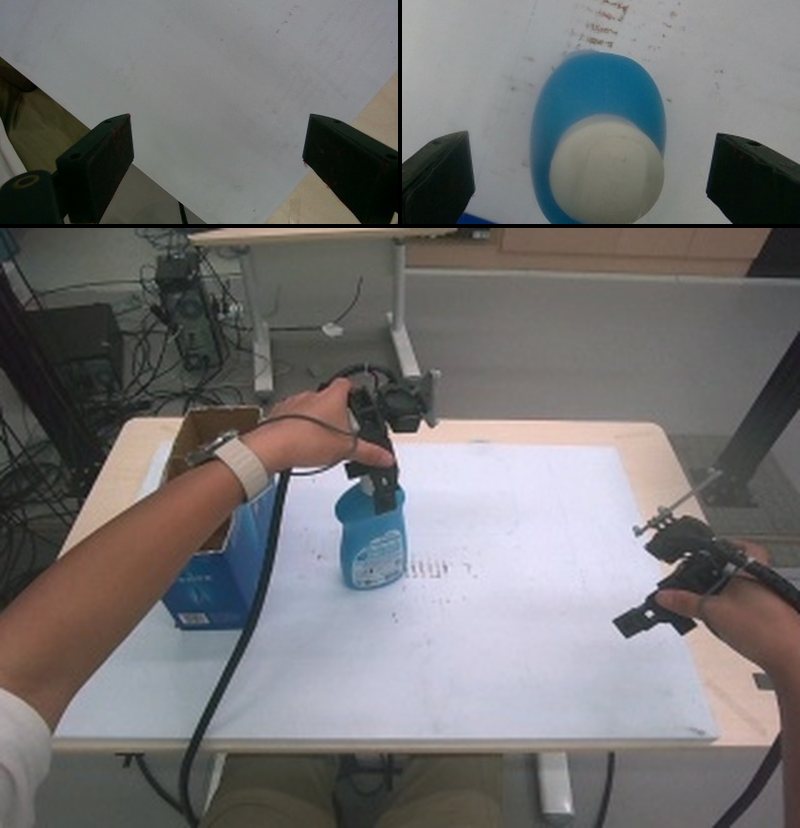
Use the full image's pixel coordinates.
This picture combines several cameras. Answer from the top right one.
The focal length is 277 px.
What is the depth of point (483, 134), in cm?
27.7
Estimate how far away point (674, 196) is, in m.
0.290
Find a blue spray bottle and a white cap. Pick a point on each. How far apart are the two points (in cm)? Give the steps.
Blue spray bottle: at (598, 140), depth: about 7.2 cm
White cap: at (607, 181), depth: about 7.2 cm
Gap in the image plane: about 1.1 cm
Depth gap = 7.2 - 7.2 = 0.0 cm
Total distance = sqrt(gap in the image plane^2 + depth gap^2) = sqrt(1.1^2 + 0.0^2) = 1.1 cm
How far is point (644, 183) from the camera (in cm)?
7.2
